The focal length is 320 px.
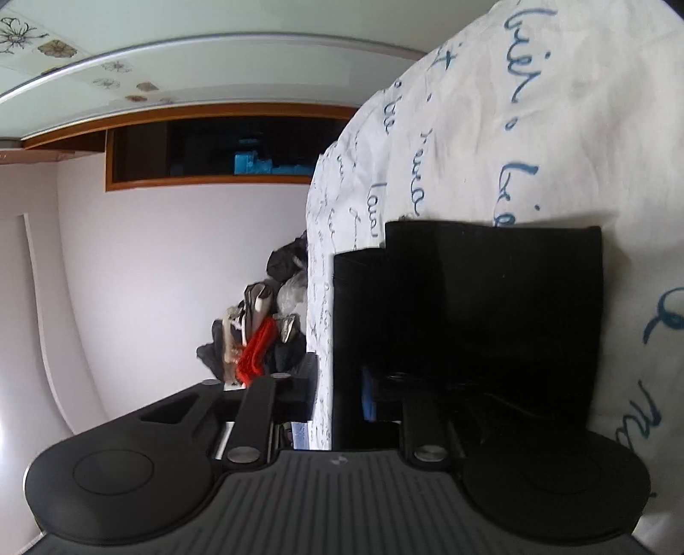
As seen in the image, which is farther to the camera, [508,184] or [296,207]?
[296,207]

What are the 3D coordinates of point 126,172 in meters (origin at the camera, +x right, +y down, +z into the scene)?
(-1.966, -1.064, 2.252)

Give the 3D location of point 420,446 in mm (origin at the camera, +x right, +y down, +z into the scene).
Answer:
(16, 33, 60)

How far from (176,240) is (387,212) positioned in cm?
271.6

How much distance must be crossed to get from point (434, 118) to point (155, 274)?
289.7 cm

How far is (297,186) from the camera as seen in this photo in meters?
2.568

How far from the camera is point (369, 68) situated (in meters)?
0.733

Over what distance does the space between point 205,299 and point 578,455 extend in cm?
286.7

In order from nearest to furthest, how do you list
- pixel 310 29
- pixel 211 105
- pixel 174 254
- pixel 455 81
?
pixel 455 81 < pixel 310 29 < pixel 211 105 < pixel 174 254

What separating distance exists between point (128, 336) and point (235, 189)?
5.807ft

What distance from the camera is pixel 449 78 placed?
0.109 m

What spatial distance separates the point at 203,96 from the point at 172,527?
1.426 meters

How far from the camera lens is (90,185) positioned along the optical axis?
2.101m

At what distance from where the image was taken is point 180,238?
2447mm

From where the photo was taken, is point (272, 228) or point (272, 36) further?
point (272, 228)

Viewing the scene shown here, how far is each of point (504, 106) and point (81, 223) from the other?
129.04 inches

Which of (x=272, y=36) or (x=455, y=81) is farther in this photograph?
(x=272, y=36)

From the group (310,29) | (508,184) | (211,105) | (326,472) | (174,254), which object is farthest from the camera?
(174,254)

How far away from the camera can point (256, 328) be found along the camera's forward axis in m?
2.292

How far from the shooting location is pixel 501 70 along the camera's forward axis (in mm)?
77

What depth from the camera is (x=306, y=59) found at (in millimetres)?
689

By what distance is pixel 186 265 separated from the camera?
2512mm

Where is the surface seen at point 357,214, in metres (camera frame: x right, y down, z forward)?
(0.011, -0.062, 0.258)
